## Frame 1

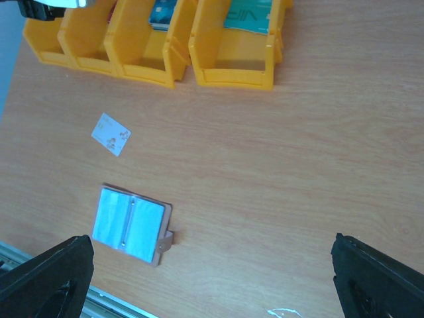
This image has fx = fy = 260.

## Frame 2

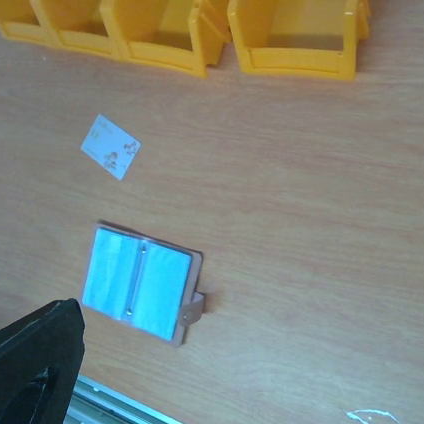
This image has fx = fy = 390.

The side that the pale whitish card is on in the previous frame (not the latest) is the left.
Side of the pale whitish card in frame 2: left.
